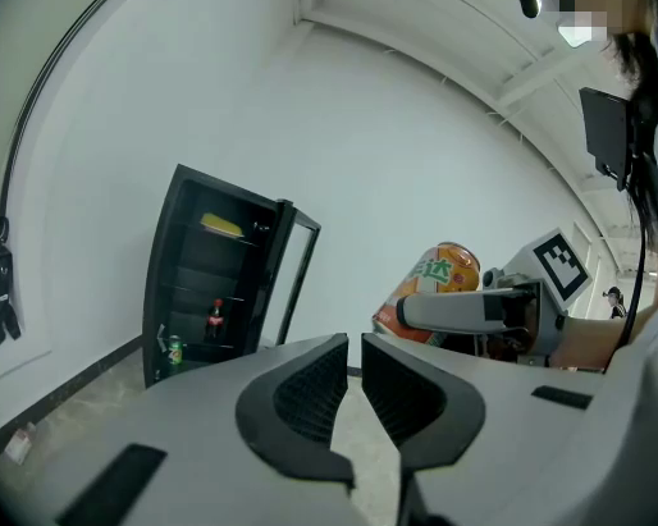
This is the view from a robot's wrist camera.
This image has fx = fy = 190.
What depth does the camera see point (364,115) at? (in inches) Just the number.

46.0

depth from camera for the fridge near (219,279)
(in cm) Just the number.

84.0

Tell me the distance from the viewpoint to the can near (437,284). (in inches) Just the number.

5.8

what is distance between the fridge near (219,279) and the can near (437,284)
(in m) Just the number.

0.909

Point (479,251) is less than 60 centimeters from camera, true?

nope

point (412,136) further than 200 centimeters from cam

nope

